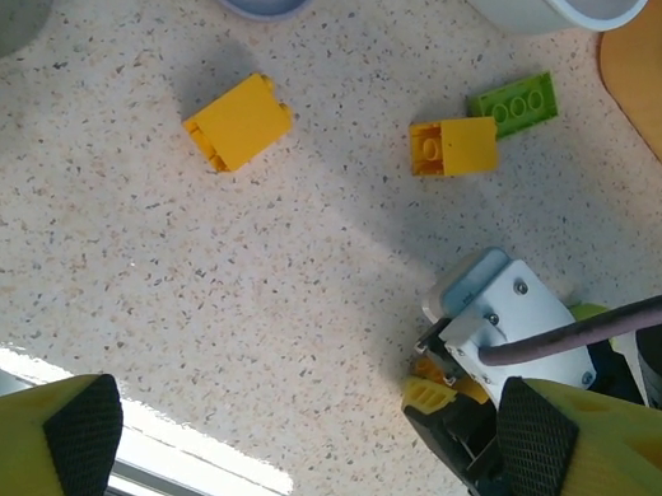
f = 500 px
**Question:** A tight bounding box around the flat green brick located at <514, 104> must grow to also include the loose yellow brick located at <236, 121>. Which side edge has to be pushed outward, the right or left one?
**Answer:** left

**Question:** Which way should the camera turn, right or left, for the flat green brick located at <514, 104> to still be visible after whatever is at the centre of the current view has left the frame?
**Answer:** right

